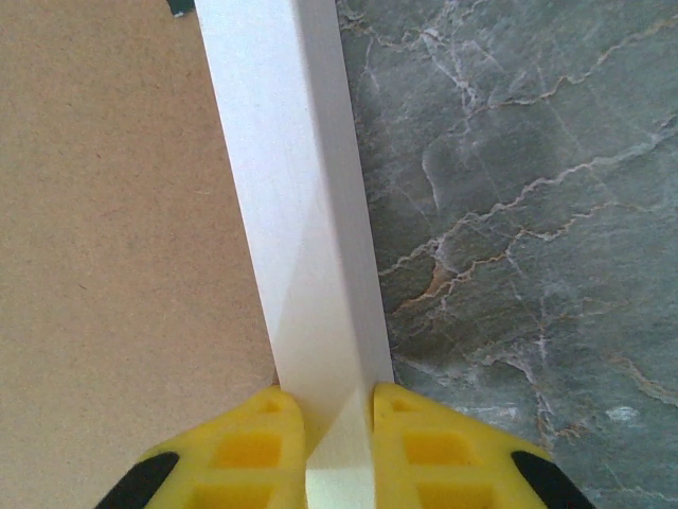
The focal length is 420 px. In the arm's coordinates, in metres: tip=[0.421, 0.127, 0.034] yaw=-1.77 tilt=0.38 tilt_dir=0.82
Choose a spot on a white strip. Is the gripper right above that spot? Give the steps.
White strip: pixel (273, 50)
Spot straight below the gripper: (344, 406)
Gap right in the image ≈ -0.011 m
Gap up in the image ≈ 0.074 m
Image right, in the arm's axes = (cos(yaw), sin(yaw)) = (cos(-1.77), sin(-1.77)) = (-0.198, -0.980)
Image up, in the arm's axes = (-sin(yaw), cos(yaw)) = (0.980, -0.198)
Move = gap right * image right + gap up * image up = -0.011 * (-0.198, -0.980) + 0.074 * (0.980, -0.198) = (0.075, -0.004) m
Goal = tip + move = (0.421, 0.127) + (0.075, -0.004) = (0.496, 0.123) m
Length of the move = sqrt(0.075^2 + (-0.004)^2) = 0.075 m
Lined up (within 0.02 m)? 0.075 >= 0.02, so no
